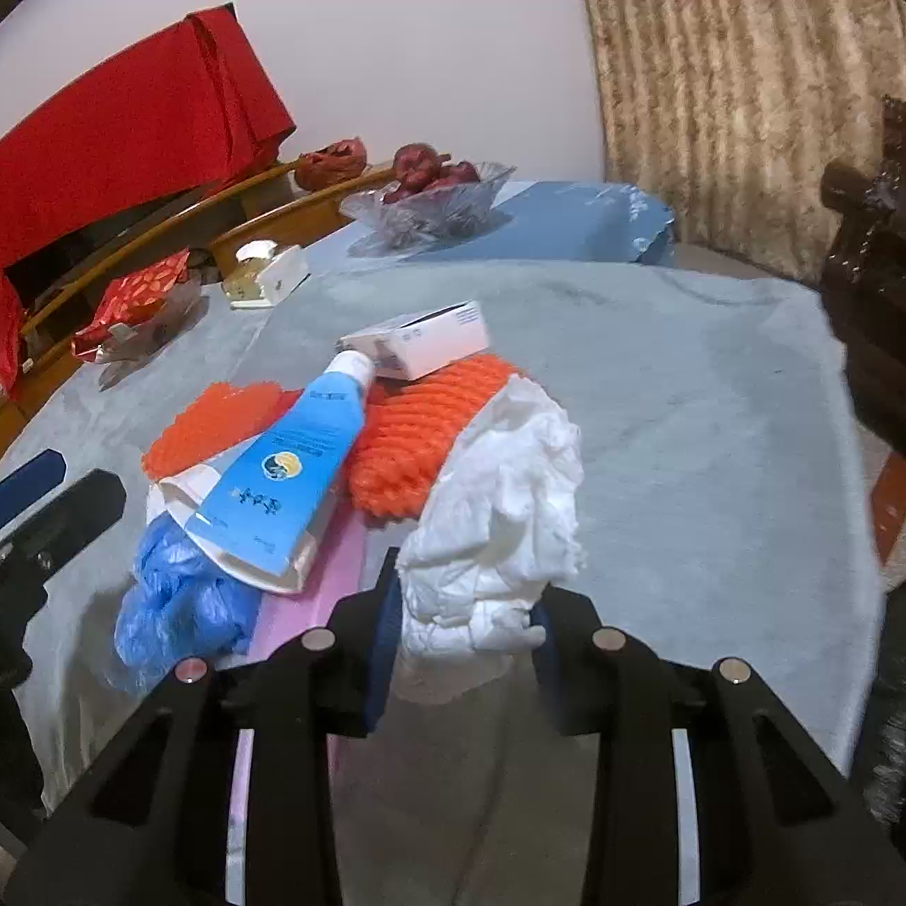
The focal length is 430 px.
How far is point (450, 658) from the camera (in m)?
0.091
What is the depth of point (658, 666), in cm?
6.6
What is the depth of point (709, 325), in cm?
26.6
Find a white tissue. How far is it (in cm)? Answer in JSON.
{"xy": [490, 539], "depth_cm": 8.7}
